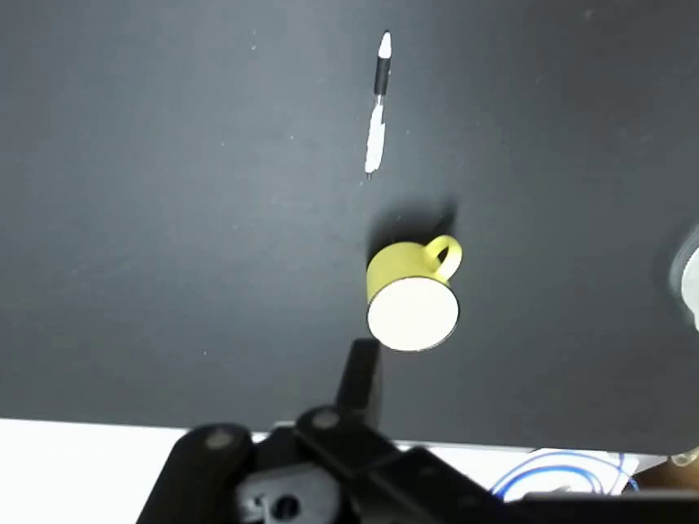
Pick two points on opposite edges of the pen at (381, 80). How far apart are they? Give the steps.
Physical span ≈ 13.3 cm
Endpoints: (372, 171), (386, 31)
Span in the image = √((386 - 372)² + (171 - 31)²) = 141 px
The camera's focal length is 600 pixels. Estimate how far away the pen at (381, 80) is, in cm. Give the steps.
Depth = focal length × physical span / span in the image = 600 × 13.3 / 141 = 56.6 cm
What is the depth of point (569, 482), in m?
0.959
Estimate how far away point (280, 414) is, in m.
0.779
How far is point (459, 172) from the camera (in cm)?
62.8
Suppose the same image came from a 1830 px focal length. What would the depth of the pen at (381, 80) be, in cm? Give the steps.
Depth = focal length × physical span / span in the image = 1830 × 13.3 / 141 = 172.6 cm
